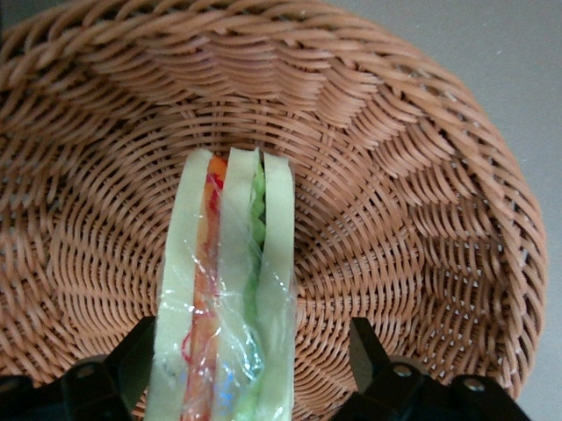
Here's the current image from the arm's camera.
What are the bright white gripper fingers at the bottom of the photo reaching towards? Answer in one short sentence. The gripper fingers are black, not white, and they are on either side of the sandwich.
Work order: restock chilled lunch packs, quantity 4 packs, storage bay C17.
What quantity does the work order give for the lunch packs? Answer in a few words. 4 packs
Is the spot at pixel (x=442, y=181) at less than 9 centimetres from the camera? (yes/no) No.
What's the depth of the basket floor at (x=395, y=220) in this frame, in centimeters? 18.0 centimetres.
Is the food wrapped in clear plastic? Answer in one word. Yes
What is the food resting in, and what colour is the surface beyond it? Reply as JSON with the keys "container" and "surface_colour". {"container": "woven basket", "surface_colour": "grey"}
i need the depth for the sandwich at (x=230, y=290)
I need it in centimeters. 12.6 centimetres.
Which of the spot at pixel (x=94, y=91) and the spot at pixel (x=75, y=31) is at the greater distance from the camera? The spot at pixel (x=94, y=91).
